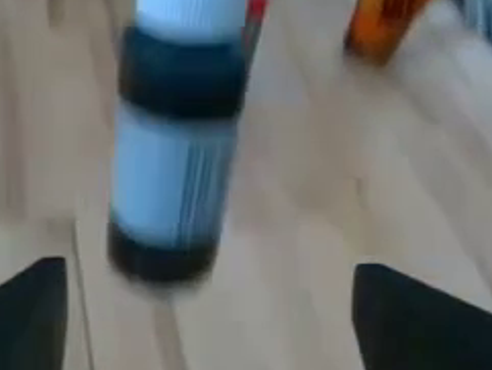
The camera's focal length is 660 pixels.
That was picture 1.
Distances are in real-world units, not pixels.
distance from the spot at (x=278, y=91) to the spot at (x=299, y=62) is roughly 4.3 centimeters
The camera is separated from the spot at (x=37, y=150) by 38.8 centimeters.
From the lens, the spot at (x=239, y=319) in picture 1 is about 33.8 centimeters away.
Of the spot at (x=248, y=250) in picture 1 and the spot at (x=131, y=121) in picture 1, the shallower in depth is the spot at (x=131, y=121) in picture 1.
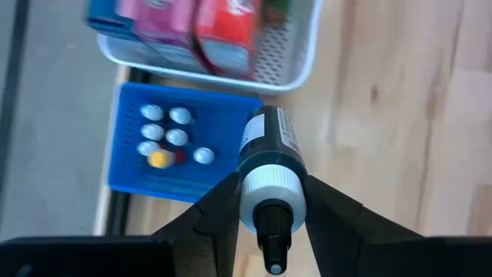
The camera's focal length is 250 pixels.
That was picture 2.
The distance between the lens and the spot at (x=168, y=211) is 31.0 centimeters.
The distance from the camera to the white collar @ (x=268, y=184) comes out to 9.4 centimeters.
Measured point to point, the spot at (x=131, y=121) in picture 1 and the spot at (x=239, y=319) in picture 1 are 18.6 centimeters apart.
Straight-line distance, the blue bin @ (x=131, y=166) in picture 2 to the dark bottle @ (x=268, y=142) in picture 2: 21.8 centimeters.
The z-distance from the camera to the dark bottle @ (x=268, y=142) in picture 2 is 11.8 centimeters.
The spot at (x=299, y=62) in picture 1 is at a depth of 51.0 centimeters.
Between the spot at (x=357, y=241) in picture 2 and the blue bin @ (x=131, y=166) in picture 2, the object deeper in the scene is the blue bin @ (x=131, y=166) in picture 2.
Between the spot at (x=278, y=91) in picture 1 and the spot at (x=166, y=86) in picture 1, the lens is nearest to the spot at (x=166, y=86) in picture 1.
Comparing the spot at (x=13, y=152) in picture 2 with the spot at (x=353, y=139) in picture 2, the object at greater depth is the spot at (x=13, y=152) in picture 2.
